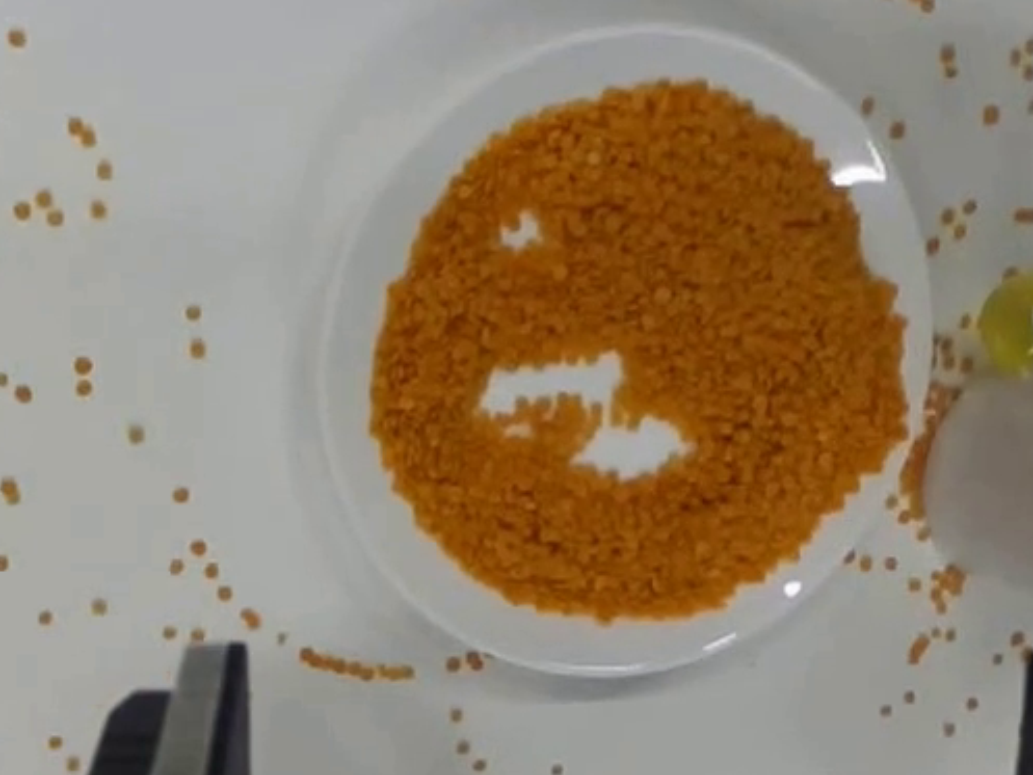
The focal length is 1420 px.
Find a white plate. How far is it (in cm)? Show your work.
Pixel: (661, 50)
Endpoints: (412, 606), (843, 102)
Apparent size = √((843 − 412)² + (606 − 102)²) = 663 px
True size ≈ 18.7 cm
Depth = focal length × true size ÷ apparent size = 1420 × 18.7 ÷ 663 = 40.1 cm
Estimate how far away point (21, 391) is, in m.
0.388
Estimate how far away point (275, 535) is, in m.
0.414
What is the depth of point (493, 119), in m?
0.386
